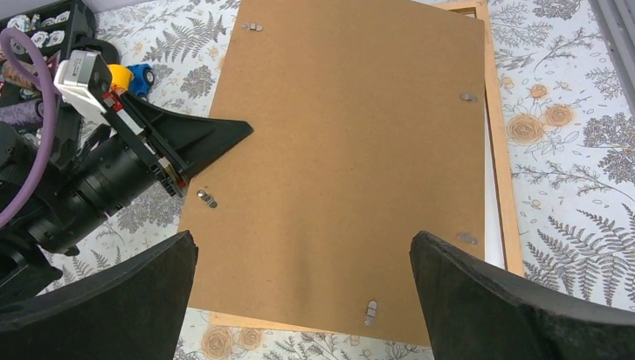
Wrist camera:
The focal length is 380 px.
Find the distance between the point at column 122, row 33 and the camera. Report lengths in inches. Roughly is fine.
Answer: 27
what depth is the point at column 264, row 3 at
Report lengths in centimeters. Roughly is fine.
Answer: 43
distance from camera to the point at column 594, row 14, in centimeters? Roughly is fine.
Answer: 50
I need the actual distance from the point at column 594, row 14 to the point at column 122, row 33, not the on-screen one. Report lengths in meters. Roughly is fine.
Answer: 0.74
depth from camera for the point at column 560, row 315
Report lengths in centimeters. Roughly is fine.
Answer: 7
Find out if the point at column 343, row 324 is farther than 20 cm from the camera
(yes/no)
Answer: yes
